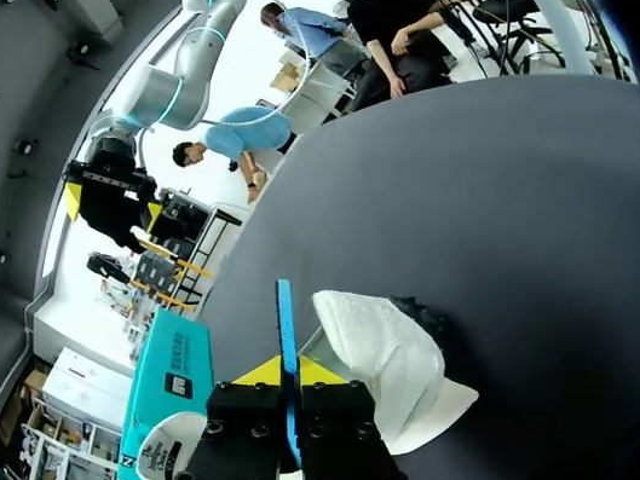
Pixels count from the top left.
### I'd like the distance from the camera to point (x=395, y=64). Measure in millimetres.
The camera is 1088 mm from point (x=395, y=64).

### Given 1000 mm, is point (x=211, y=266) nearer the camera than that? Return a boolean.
false

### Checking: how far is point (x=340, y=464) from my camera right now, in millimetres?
I'd say 48 mm.

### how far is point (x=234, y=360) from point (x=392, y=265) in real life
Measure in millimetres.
Somewhere around 347 mm.

